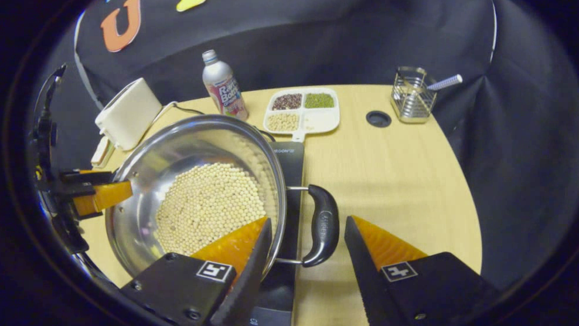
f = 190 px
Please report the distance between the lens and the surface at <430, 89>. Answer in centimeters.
Approx. 24.8 centimetres
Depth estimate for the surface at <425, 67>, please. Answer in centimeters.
Approx. 42.4 centimetres
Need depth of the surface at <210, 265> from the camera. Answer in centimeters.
Approx. 7.4 centimetres
